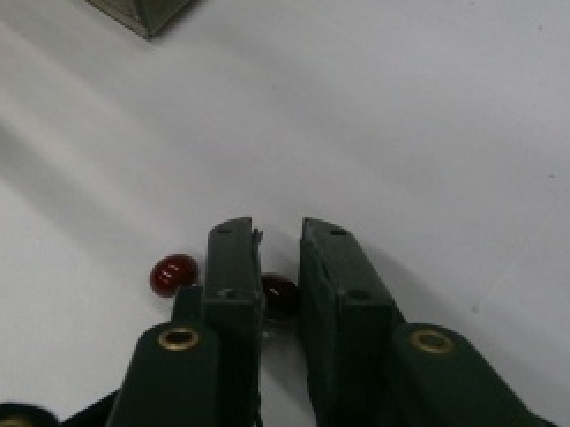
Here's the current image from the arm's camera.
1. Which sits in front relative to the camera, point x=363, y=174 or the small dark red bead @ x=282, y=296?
the small dark red bead @ x=282, y=296
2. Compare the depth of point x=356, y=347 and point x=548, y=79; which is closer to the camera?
point x=356, y=347
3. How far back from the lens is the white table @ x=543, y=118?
~5.3 inches
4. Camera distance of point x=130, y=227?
~4.7 inches
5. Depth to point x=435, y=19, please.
~5.8 inches
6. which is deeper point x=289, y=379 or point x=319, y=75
point x=319, y=75
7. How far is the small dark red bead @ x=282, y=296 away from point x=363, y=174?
~1.8 inches
